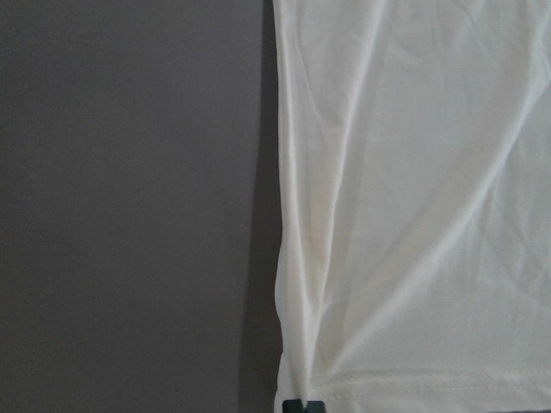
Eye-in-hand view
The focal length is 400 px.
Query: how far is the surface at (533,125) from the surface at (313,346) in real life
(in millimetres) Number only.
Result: 170
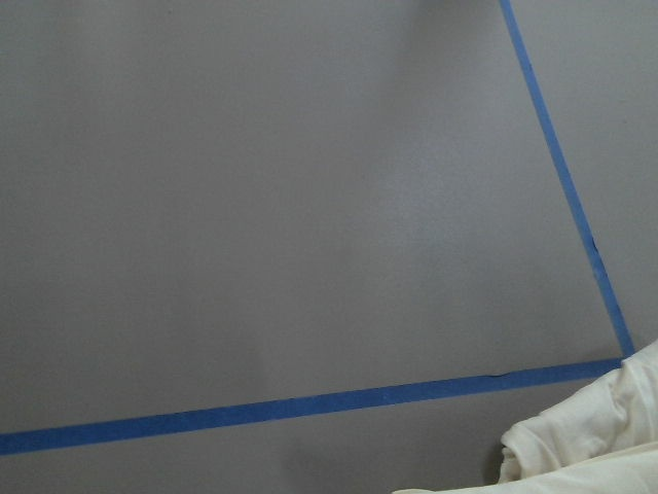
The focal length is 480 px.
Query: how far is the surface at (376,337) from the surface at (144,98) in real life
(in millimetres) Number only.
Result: 219
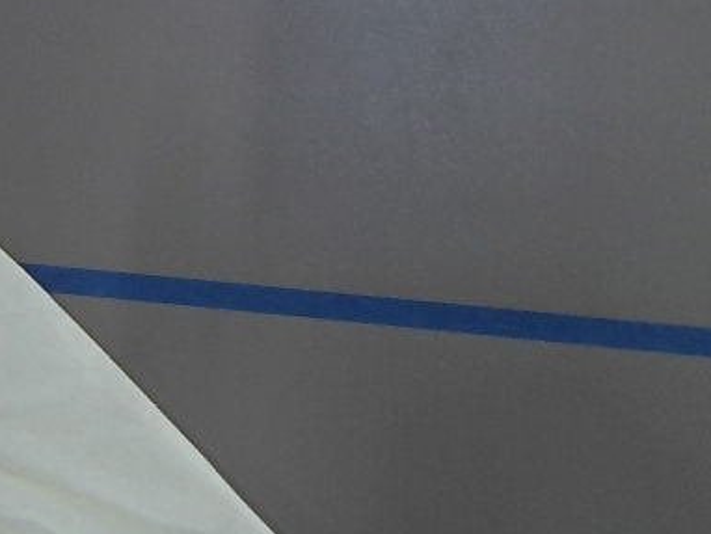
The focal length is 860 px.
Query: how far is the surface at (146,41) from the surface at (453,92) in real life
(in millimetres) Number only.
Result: 121
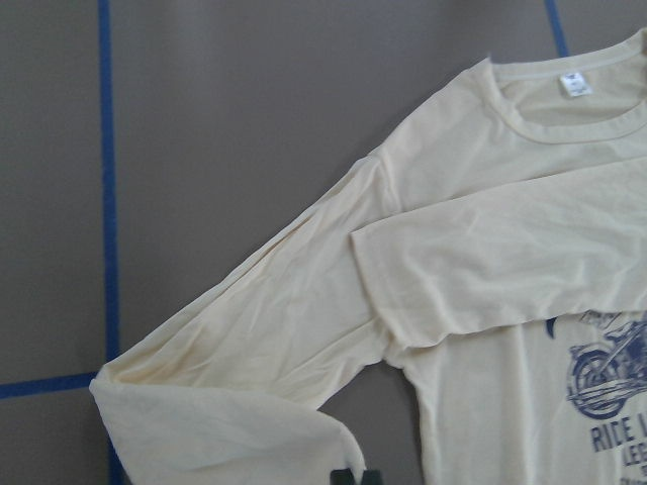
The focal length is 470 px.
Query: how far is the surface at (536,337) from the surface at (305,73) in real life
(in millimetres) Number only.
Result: 284
